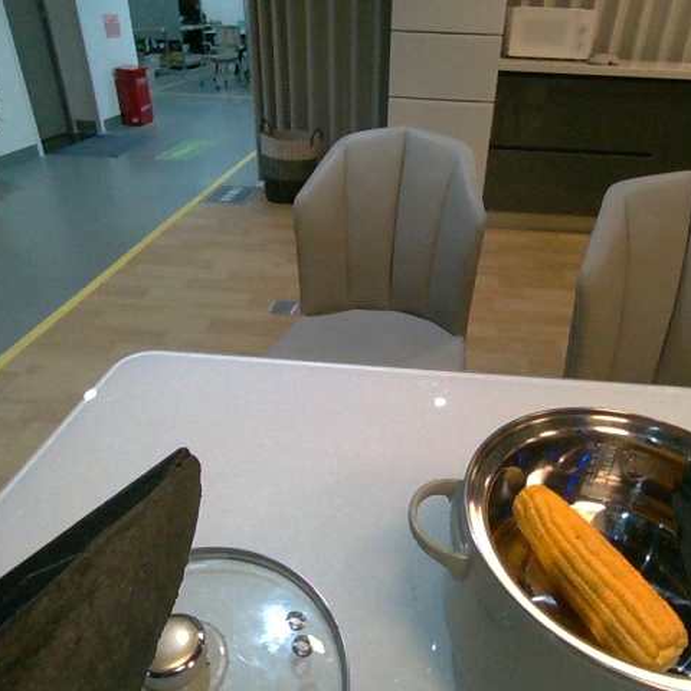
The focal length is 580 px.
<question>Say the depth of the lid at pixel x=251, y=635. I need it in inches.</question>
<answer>Its depth is about 17.6 in.</answer>
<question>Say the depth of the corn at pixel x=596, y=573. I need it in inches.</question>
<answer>Its depth is about 15.1 in.</answer>
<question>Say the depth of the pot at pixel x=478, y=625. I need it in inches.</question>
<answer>Its depth is about 14.7 in.</answer>
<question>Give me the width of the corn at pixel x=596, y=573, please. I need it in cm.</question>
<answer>I'd put it at 4.9 cm.</answer>
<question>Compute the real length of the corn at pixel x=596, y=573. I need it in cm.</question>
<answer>My estimate is 15.0 cm.</answer>
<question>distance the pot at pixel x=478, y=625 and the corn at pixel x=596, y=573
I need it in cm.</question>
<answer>It's about 8.7 cm.</answer>
